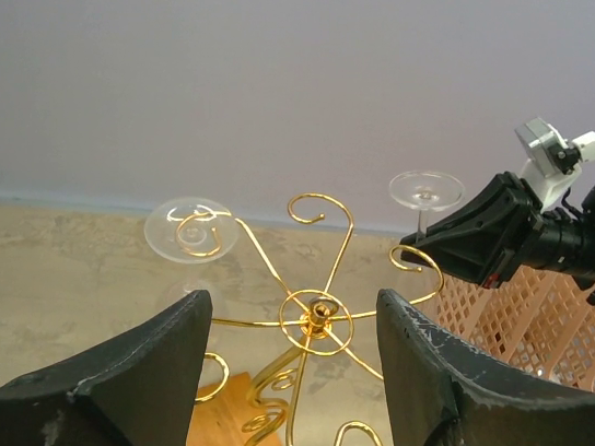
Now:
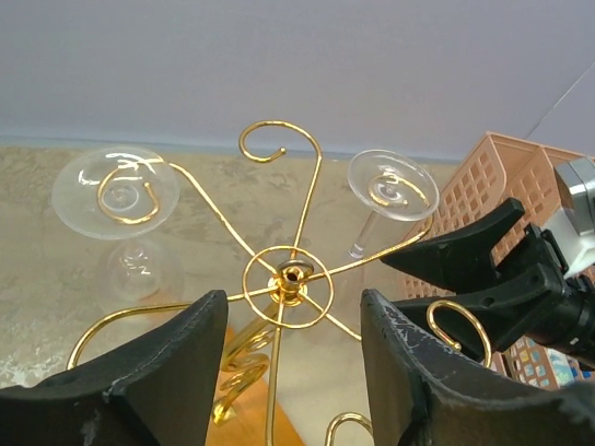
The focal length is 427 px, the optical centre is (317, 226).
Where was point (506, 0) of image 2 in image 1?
[503, 103]
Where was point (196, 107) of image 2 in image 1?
[236, 184]
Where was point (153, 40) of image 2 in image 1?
[208, 128]
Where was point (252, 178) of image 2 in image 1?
[281, 247]
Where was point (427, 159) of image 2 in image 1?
hidden
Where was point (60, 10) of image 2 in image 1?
[138, 103]
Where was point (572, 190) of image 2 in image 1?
moved
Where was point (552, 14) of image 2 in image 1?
[543, 115]
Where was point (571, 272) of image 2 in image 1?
moved
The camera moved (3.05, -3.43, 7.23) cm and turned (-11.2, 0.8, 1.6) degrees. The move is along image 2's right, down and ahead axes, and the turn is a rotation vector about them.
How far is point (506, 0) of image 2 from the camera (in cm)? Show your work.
Match in image 1: (503, 103)
Lens distortion: small
With the camera's turn undone = (503, 103) rotated by (11.2, -0.8, -1.6) degrees = (506, 1)
Disparity in y = 1 − 0 = 1 px, too small to triangulate
Depth ≈ 65.2 cm
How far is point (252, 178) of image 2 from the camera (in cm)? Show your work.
Match in image 1: (281, 247)
Lens distortion: small
With the camera's turn undone = (281, 247) rotated by (11.2, -0.8, -1.6) degrees = (274, 164)
Disparity in x = 274 − 252 = 22 px
Pixels from centre = 274 − 317 = -43 px
Depth = (focal length × move right − pixels from centre × move ahead) / disparity = (427 × 3.05 − (-43) × 7.23) / 22 = (1302.35 − (-310.89)) / 22 = 1613.24 / 22 = 73.3 cm
